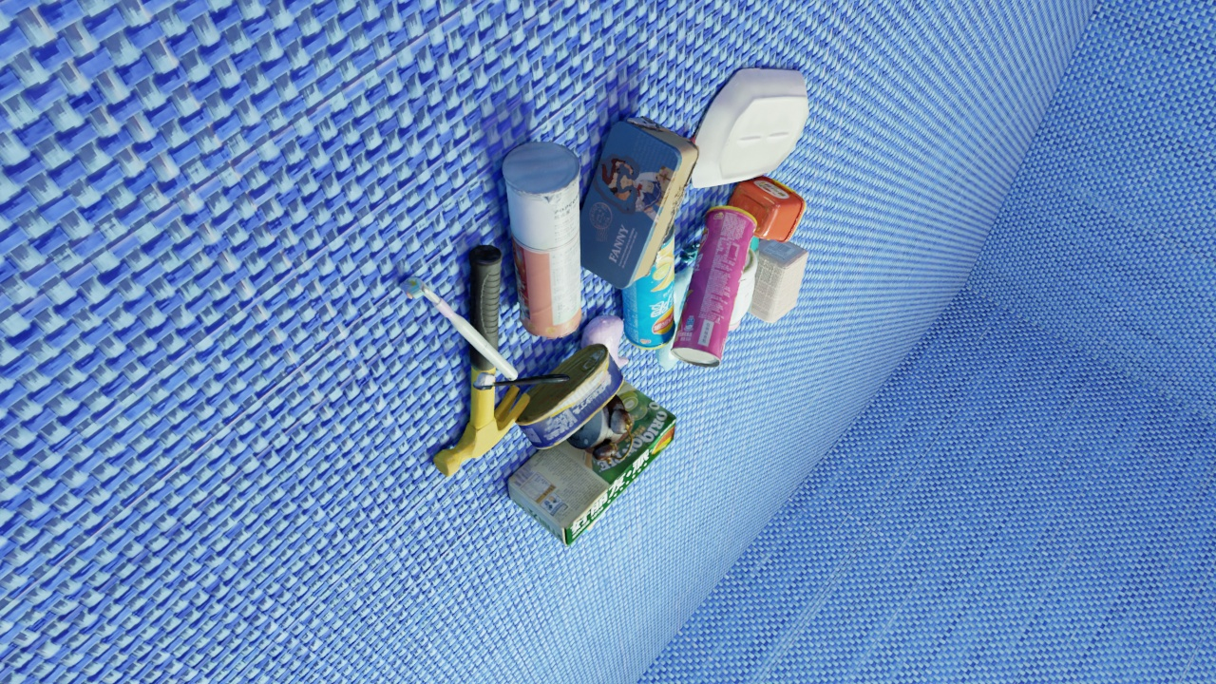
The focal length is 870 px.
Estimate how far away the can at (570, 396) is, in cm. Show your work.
Edge pixels: (525, 434), (613, 359)
True span ≈ 14.3 cm
Apparent span = √((613 - 525)² + (434 - 359)²) = 116 px
Depth = focal length × true span / apparent span = 870 × 14.3 / 116 = 107.2 cm
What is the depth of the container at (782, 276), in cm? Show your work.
Edge pixels: (784, 241), (773, 322)
True span ≈ 13.6 cm
Apparent span = √((784 - 773)² + (322 - 241)²) = 82 px
Depth = focal length × true span / apparent span = 870 × 13.6 / 82 = 144.3 cm
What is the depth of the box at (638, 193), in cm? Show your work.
Edge pixels: (660, 125), (605, 280)
True span ≈ 17.7 cm
Apparent span = √((660 - 605)² + (280 - 125)²) = 164 px
Depth = focal length × true span / apparent span = 870 × 17.7 / 164 = 93.9 cm
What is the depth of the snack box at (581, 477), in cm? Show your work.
Edge pixels: (651, 400), (533, 518)
True span ≈ 23.6 cm
Apparent span = √((651 - 533)² + (518 - 400)²) = 167 px
Depth = focal length × true span / apparent span = 870 × 23.6 / 167 = 122.9 cm
